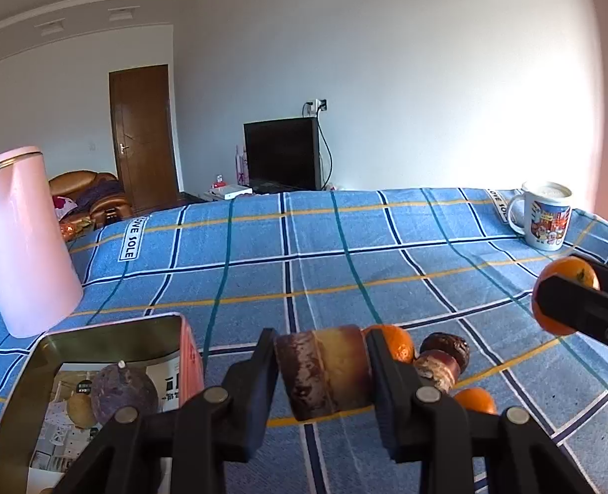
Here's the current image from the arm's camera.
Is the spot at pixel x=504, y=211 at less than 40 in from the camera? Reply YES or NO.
YES.
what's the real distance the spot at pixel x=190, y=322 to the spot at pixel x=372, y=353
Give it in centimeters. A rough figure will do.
23 cm.
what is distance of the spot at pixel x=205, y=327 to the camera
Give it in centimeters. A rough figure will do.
27 cm.
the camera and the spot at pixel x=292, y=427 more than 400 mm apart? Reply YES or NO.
NO.
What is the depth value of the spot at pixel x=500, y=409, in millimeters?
154 mm.
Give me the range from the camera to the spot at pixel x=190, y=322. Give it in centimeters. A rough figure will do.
28 cm.
